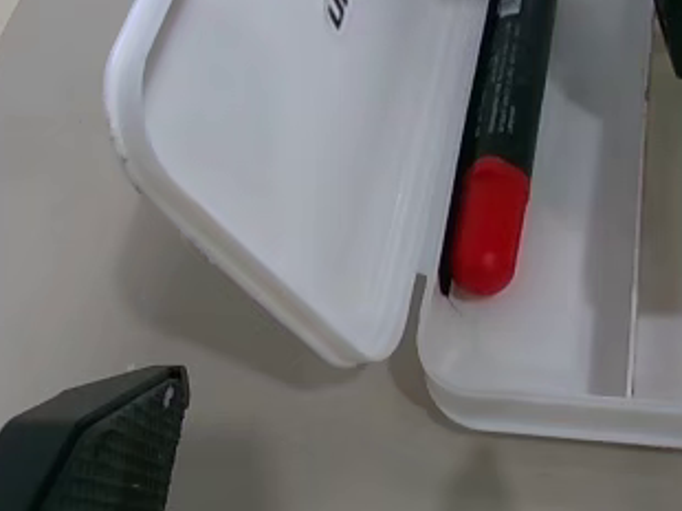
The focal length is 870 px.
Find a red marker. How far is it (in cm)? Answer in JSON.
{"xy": [498, 113], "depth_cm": 21.9}
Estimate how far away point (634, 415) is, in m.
0.18
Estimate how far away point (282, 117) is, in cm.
16.4
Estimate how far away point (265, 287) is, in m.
0.15
